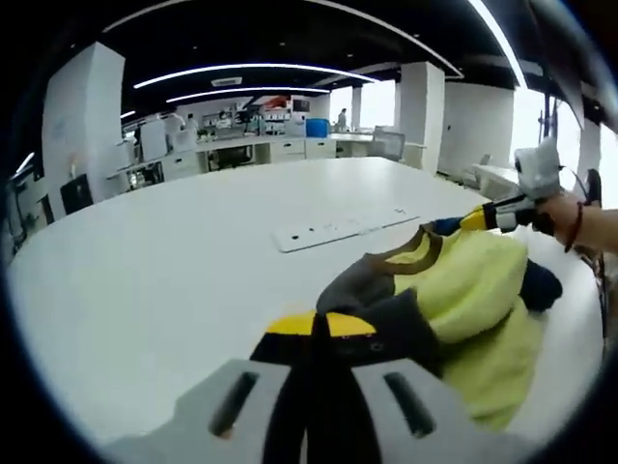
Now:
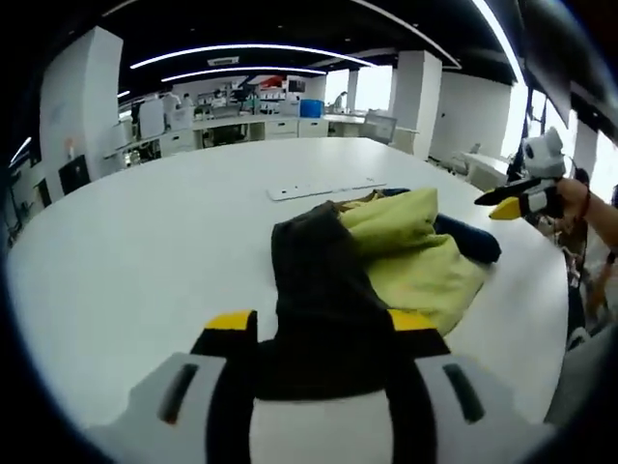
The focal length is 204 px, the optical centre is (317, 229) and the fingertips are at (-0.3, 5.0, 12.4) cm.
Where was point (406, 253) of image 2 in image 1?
[485, 336]
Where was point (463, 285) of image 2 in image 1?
[535, 358]
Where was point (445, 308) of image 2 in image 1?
[516, 396]
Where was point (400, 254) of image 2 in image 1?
[479, 339]
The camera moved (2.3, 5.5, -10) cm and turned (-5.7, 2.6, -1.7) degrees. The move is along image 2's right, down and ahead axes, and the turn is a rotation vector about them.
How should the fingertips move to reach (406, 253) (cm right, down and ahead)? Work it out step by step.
Match in image 1: (485, 336)
Lens distortion: too large to triangulate
Estimated depth ≈ 23.8 cm
Right of the camera ≈ 11.1 cm
Down from the camera ≈ 3.1 cm
Offset = (right, down, depth) − fingertips = (11.1, 3.1, 23.8) − (-0.3, 5.0, 12.4) = (11.4, -1.9, 11.4) cm
Would closing now pinch that exact spot? no
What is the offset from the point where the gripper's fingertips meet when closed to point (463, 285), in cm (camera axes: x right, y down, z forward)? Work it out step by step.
Match in image 1: (535, 358)
Lens distortion: too large to triangulate
Estimated depth ≈ 19.7 cm
Right of the camera ≈ 18.0 cm
Down from the camera ≈ 7.0 cm
Offset = (right, down, depth) − fingertips = (18.0, 7.0, 19.7) − (-0.3, 5.0, 12.4) = (18.3, 2.0, 7.3) cm
Would closing now pinch that exact spot? no
